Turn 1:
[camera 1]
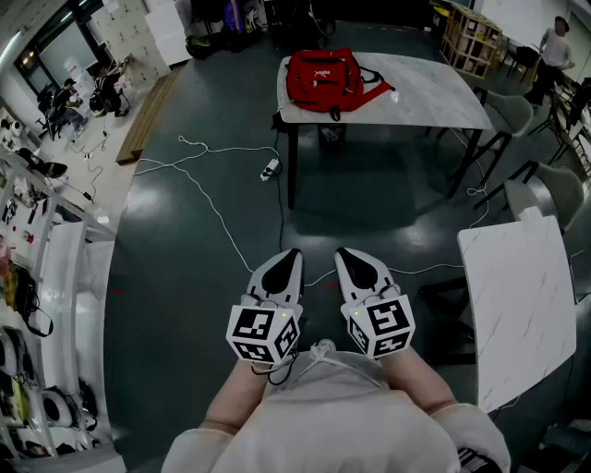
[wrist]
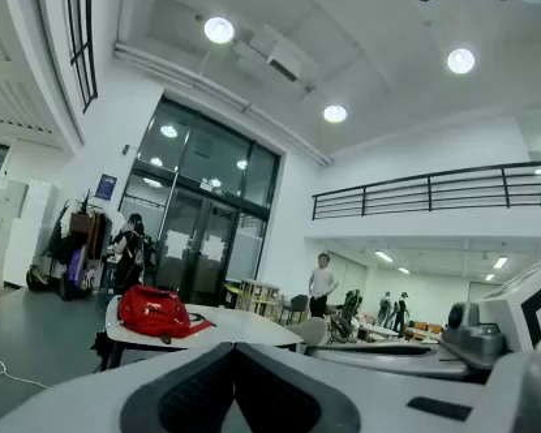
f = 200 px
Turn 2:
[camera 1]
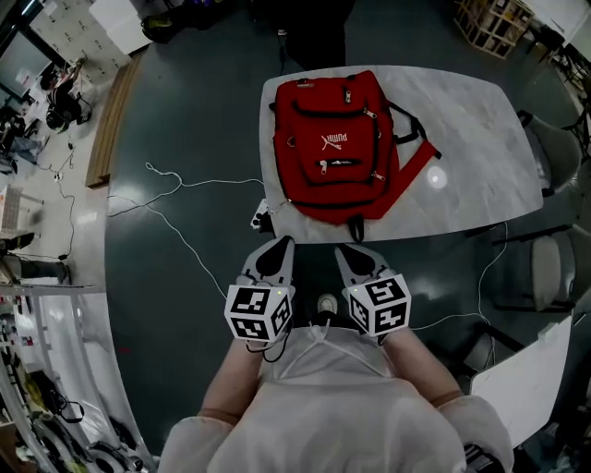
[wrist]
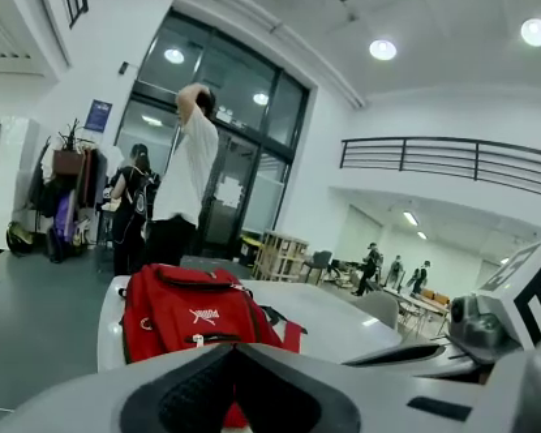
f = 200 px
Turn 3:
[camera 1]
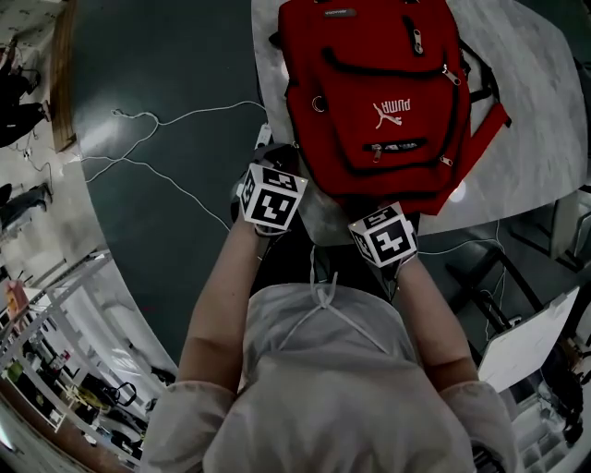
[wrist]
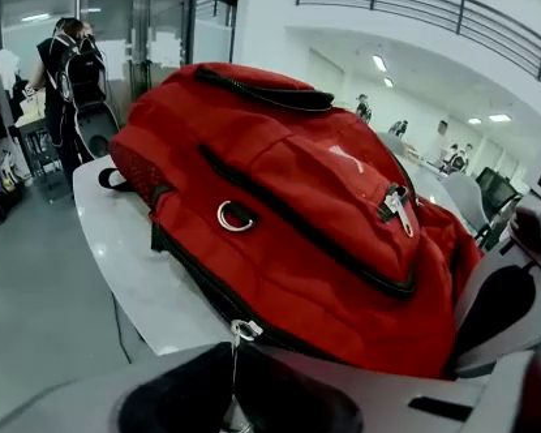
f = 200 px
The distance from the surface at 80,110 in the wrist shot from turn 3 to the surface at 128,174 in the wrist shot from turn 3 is 1.41 meters.
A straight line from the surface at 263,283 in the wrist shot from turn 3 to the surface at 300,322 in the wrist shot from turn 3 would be 0.03 meters long.
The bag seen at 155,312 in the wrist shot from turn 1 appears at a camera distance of 0.75 meters.
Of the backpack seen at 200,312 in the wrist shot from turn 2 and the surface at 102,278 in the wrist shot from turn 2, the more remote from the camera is the surface at 102,278 in the wrist shot from turn 2.
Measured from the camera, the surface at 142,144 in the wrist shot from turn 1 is 3.40 meters away.
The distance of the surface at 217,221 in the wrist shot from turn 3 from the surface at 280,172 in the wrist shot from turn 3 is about 0.06 meters.
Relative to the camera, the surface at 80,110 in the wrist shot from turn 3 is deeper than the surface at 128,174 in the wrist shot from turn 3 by 0.69 meters.
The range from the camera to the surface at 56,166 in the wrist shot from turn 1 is 2.14 meters.
